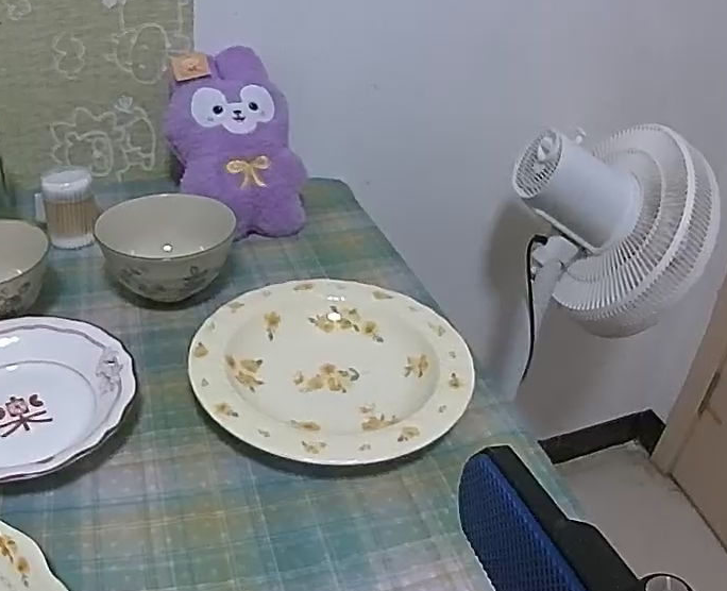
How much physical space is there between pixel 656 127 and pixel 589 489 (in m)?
0.862

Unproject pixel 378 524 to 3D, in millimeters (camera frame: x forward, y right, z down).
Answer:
(386, 14, 139)

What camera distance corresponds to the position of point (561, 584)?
0.084 m

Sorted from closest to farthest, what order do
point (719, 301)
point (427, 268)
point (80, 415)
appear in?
point (80, 415), point (427, 268), point (719, 301)

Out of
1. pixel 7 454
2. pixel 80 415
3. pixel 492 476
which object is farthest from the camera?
pixel 80 415

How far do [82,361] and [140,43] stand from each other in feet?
1.316

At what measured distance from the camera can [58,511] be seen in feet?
1.167

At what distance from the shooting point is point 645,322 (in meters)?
0.777

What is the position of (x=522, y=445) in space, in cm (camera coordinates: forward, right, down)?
(45.4, 11.7, 10.6)

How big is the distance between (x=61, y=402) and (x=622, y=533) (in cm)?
123.5

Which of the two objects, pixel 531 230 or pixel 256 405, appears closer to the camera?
pixel 256 405

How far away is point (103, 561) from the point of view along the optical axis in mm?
333

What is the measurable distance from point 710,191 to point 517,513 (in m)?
0.772

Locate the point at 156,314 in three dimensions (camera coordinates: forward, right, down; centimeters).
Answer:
(54.8, -17.8, 1.7)

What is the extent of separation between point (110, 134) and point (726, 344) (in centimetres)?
122.0

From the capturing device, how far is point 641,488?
137.9 centimetres

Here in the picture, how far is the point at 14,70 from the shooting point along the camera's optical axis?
627 millimetres

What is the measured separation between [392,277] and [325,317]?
0.118m

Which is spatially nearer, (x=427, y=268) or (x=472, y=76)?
(x=472, y=76)

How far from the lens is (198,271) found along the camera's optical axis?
52.0cm

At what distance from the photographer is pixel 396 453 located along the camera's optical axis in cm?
39.7

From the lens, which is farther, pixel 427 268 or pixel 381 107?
pixel 427 268

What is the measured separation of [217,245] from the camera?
517 millimetres
